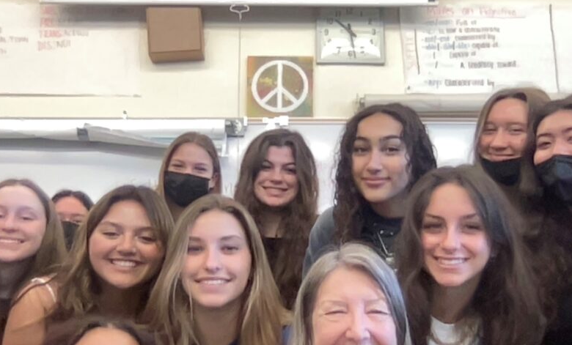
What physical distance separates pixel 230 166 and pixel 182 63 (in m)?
0.61

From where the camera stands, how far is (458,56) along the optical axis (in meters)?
3.55

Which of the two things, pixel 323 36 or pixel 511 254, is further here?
pixel 323 36

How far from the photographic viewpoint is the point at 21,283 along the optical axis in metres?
2.12

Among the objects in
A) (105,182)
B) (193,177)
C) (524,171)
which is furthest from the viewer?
(105,182)

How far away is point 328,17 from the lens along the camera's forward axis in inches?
141

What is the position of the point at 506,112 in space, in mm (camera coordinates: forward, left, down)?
(2209, -668, -182)

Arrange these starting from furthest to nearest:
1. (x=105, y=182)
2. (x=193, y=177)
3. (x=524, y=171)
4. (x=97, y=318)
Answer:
(x=105, y=182)
(x=193, y=177)
(x=524, y=171)
(x=97, y=318)

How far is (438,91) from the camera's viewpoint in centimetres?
350

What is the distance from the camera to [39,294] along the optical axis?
6.14 ft

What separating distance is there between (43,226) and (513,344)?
134cm

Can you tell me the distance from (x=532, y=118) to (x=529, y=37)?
1.58 m

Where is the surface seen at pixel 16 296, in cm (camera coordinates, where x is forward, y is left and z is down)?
(193, 71, 33)

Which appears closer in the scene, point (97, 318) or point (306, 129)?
point (97, 318)

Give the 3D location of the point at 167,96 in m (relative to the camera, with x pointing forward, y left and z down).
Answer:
(3.54, 0.57, -0.36)

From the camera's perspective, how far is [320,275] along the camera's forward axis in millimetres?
1614

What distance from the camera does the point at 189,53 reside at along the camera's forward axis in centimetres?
351

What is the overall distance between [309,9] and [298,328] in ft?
7.58

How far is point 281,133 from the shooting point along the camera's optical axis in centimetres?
256

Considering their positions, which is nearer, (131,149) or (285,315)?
(285,315)

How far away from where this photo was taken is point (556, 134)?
6.33 feet

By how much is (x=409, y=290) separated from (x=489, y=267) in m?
0.21

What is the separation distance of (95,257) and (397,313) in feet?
2.82
